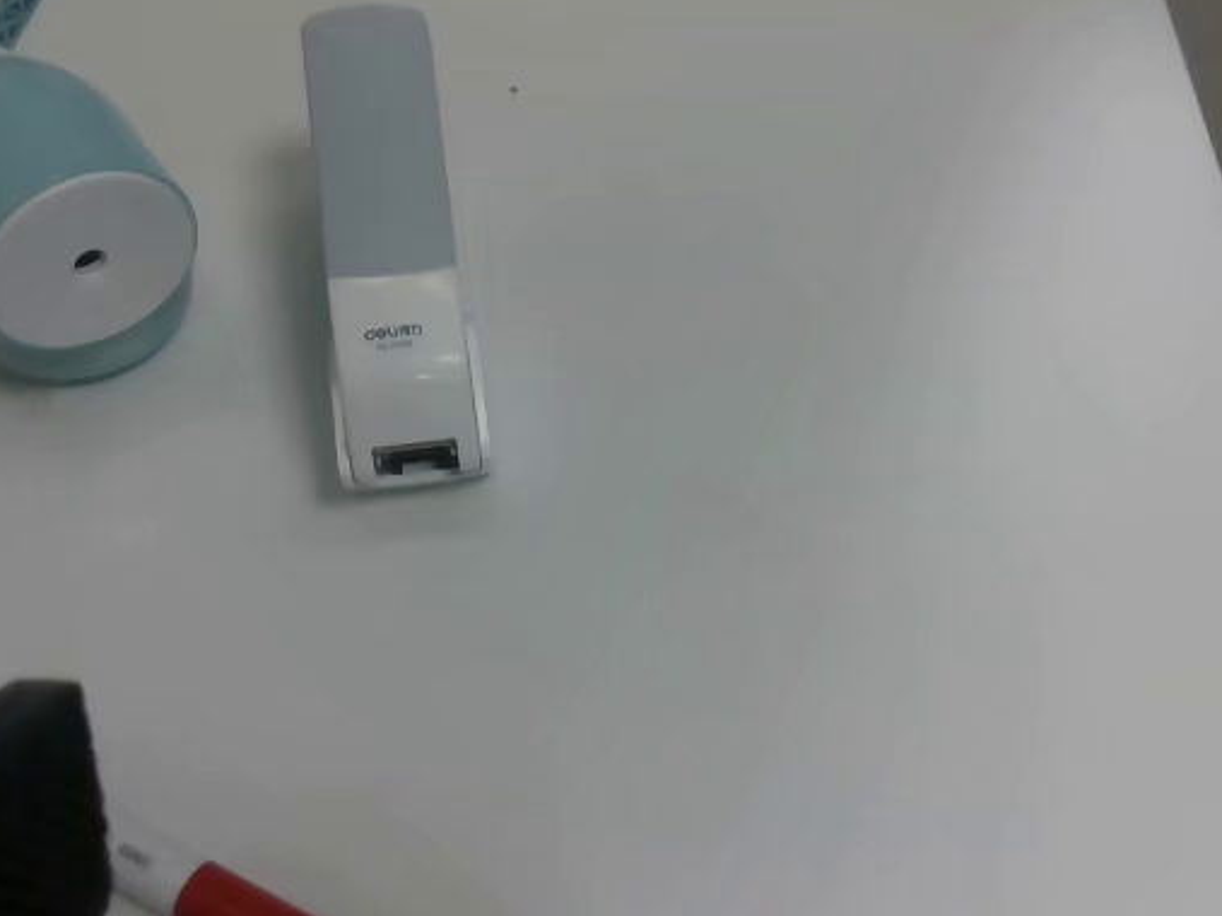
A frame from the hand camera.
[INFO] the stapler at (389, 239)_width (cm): 3.5
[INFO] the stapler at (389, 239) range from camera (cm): 40.1
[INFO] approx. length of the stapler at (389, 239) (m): 0.142
